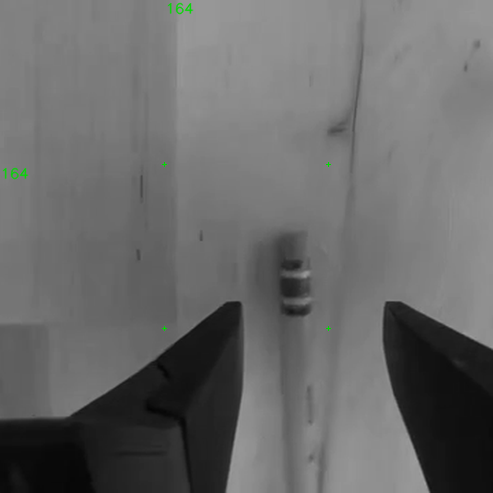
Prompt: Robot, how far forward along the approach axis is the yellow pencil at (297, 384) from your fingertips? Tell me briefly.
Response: 0.5 cm more.

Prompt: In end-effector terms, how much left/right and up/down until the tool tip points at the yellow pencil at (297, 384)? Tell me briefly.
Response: Shift it 0.6 cm left and 2.2 cm down.

